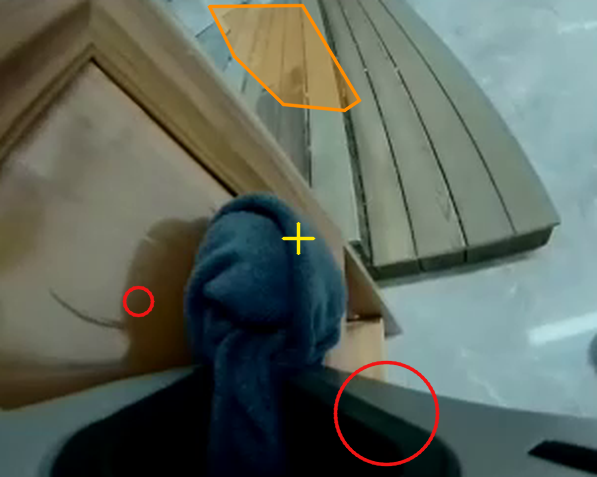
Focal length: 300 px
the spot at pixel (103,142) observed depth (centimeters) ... 8
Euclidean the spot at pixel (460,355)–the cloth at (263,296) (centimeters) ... 54
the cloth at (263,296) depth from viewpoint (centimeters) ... 10
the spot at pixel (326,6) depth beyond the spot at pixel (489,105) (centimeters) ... 70
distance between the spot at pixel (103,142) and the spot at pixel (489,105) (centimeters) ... 79
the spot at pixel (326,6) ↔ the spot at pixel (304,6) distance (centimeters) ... 18
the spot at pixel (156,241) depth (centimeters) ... 10
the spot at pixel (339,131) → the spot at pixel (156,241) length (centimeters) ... 63
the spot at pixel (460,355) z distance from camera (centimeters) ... 50
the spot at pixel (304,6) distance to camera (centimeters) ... 121
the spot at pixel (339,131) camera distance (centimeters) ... 65
